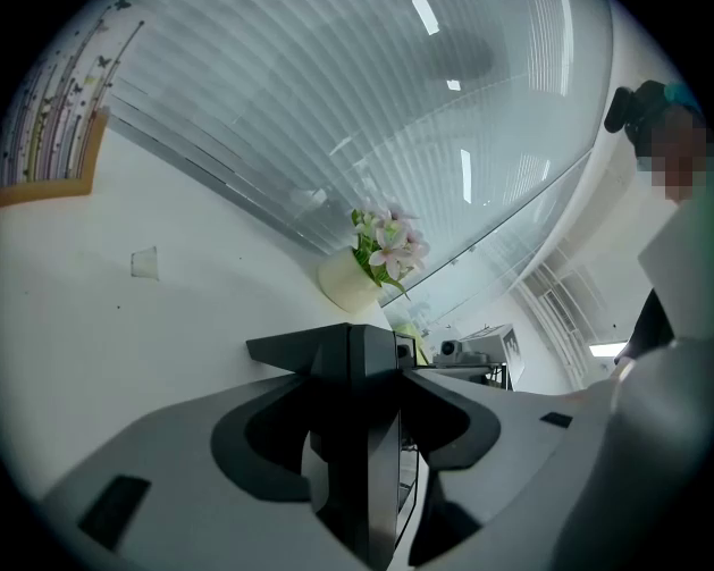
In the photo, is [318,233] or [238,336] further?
[318,233]

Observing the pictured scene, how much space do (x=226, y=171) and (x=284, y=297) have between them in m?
0.21

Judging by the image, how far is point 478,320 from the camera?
289.2cm

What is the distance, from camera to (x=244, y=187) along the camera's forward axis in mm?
224

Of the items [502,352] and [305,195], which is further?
[305,195]

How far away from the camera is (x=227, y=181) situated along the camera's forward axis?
20.3 cm

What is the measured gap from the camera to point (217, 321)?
0.385 ft

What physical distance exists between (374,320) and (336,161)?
1.171 ft

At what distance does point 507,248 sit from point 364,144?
1080 mm

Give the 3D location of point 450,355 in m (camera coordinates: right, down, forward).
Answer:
(0.124, 0.093, 0.202)

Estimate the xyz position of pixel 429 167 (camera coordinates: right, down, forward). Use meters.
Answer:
(0.154, -0.251, 0.307)

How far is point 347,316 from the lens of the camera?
328 mm

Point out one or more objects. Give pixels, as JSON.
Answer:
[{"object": "telephone", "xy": [334, 345]}, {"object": "tiny scrap", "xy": [145, 262]}]

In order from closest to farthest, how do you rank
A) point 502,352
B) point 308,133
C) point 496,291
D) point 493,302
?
point 502,352
point 308,133
point 496,291
point 493,302

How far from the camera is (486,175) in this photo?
0.36 m

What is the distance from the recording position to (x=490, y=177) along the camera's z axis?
0.37 meters

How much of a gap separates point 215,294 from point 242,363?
0.07 metres

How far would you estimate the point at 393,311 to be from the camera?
0.81 meters
